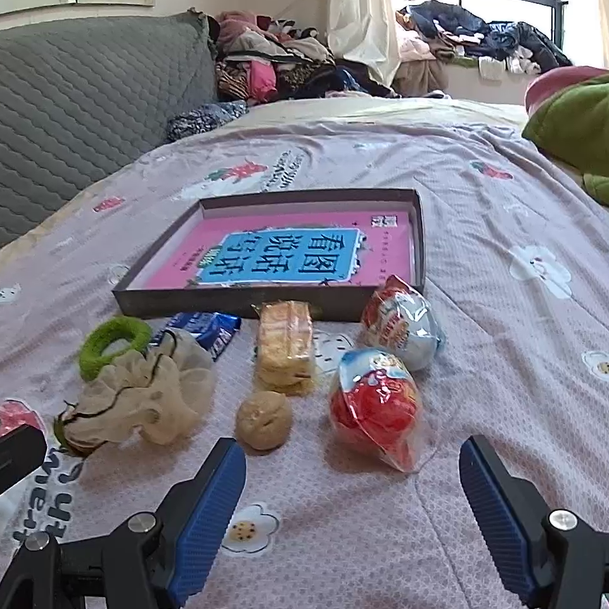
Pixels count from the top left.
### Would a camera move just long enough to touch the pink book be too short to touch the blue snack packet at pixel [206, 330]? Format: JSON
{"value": "no"}

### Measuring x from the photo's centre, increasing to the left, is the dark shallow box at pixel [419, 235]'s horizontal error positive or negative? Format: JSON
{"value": "negative"}

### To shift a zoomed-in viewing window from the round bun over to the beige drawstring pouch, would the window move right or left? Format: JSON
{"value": "left"}

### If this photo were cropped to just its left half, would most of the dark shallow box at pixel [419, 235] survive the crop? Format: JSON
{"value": "no"}

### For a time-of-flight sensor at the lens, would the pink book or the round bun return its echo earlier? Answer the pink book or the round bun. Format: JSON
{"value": "the round bun"}

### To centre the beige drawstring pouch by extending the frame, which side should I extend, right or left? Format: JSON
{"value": "left"}

